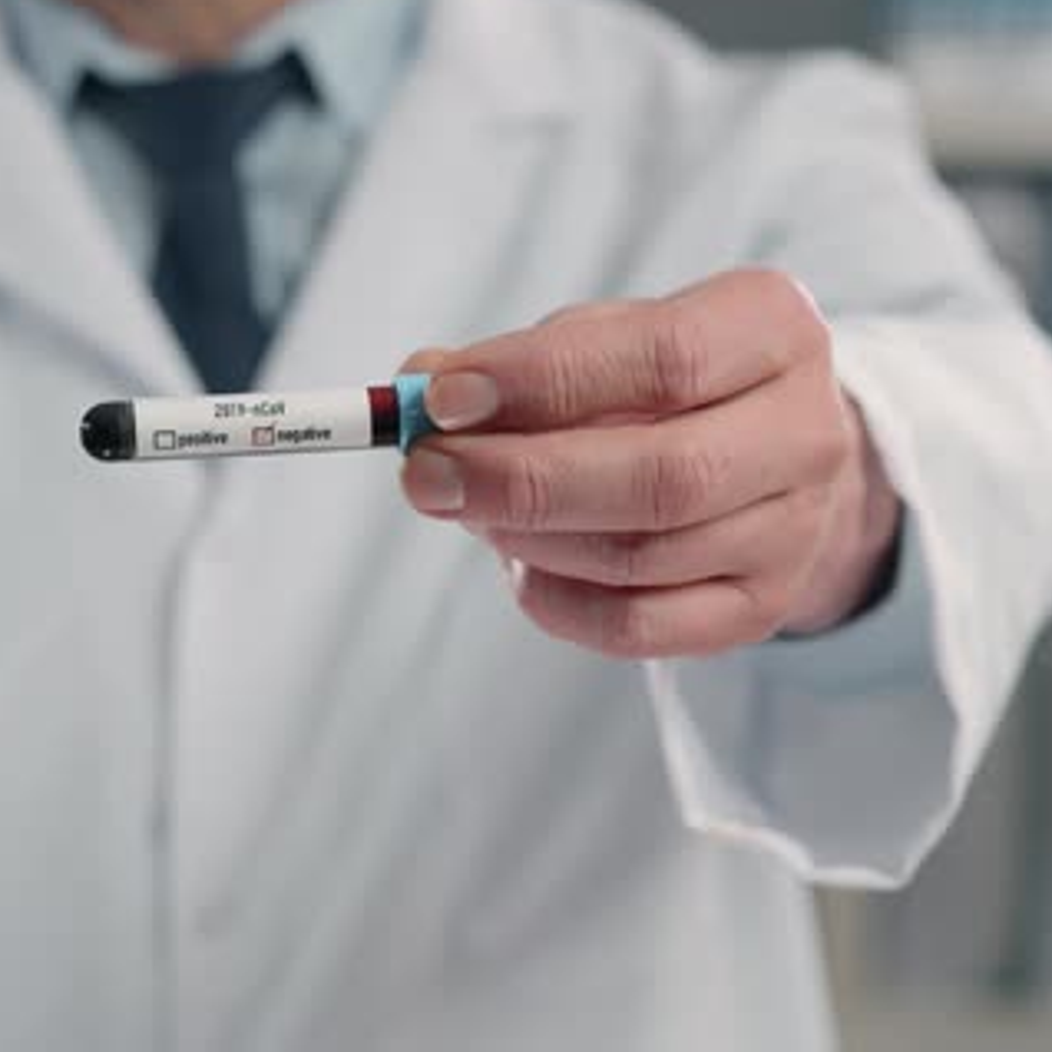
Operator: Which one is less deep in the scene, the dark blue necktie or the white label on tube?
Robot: The white label on tube
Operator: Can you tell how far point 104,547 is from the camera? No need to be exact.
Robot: 100cm
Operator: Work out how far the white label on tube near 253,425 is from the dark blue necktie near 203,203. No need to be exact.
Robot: 30cm
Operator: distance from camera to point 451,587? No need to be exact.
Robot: 98cm
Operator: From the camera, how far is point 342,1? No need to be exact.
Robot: 103cm
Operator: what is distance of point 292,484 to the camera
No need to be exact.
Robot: 100cm
